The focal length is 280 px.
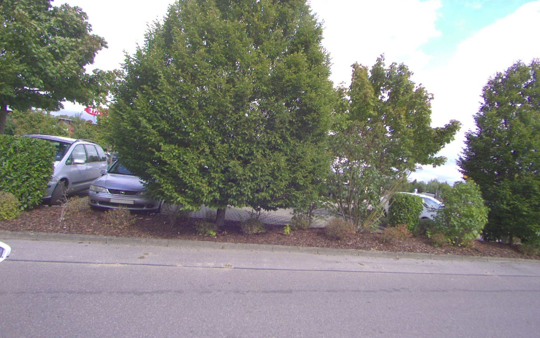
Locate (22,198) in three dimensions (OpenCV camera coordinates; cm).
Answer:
(-489, 42, 546)

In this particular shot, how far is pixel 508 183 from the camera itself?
8.27 meters

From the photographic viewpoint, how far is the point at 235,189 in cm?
497

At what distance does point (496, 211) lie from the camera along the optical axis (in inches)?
331

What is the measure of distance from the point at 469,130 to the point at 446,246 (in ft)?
14.7

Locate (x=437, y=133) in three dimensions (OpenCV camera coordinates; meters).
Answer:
(6.22, -1.53, 10.38)

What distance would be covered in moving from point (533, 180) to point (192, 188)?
9319 mm

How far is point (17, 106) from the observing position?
8458 mm

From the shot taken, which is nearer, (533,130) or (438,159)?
(533,130)

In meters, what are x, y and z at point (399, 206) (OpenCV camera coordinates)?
(4.05, 0.90, 8.73)

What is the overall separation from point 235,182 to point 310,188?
5.00 ft

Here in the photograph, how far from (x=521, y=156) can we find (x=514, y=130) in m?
0.78

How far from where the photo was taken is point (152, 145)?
4.65 metres

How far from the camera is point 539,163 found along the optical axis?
25.2ft

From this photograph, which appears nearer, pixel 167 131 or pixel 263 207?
pixel 167 131

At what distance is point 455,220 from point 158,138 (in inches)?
296

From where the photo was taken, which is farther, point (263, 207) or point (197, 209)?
point (263, 207)

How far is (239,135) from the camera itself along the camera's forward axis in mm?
4978

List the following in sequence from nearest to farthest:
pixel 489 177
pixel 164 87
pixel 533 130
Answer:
pixel 164 87 < pixel 533 130 < pixel 489 177

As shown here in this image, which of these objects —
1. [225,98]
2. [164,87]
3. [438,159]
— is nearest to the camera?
[164,87]

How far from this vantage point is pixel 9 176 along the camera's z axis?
17.3 ft

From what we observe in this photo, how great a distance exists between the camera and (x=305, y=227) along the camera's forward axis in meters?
7.17

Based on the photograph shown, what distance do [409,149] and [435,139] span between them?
1.49 metres
